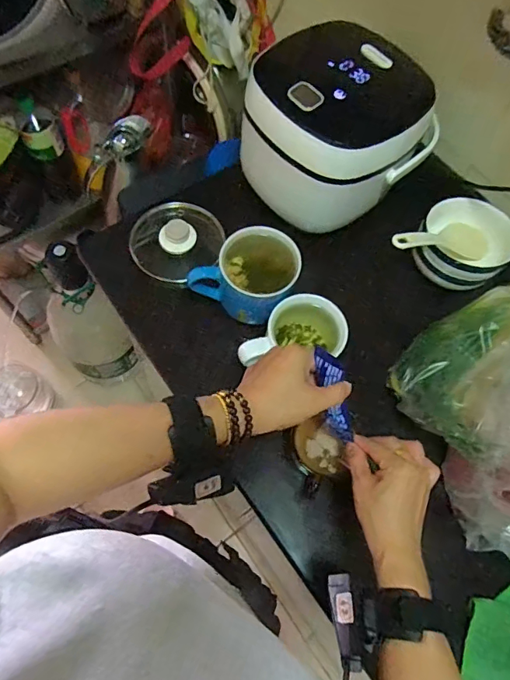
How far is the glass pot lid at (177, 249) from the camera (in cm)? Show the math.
Edge pixels: (128, 240), (225, 240)
True size ≈ 14.1 cm
Size in pixels = 225 - 128 = 97 px
Focal length ≈ 460 px
Distance from the camera = focal length · true size / size in pixels = 460 · 14.1 / 97 = 66.9 cm
